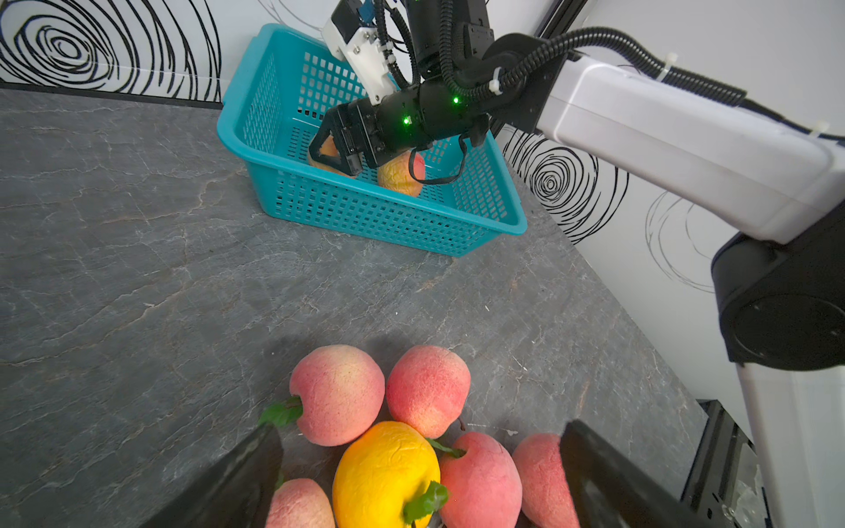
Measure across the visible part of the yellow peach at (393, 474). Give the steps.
Real span ≈ 7.6 cm
Edges: (335, 474), (440, 474)
Span in the image = 440 − 335 = 105 px
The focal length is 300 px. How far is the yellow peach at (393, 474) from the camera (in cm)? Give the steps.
Distance = focal length × real span ÷ span in the image = 300 × 7.6 ÷ 105 = 21.7 cm
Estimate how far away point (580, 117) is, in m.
0.225
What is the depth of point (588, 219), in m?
0.676
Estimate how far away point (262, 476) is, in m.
0.083
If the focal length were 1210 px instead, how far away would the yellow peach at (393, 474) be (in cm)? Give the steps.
Distance = focal length × real span ÷ span in the image = 1210 × 7.6 ÷ 105 = 87.6 cm
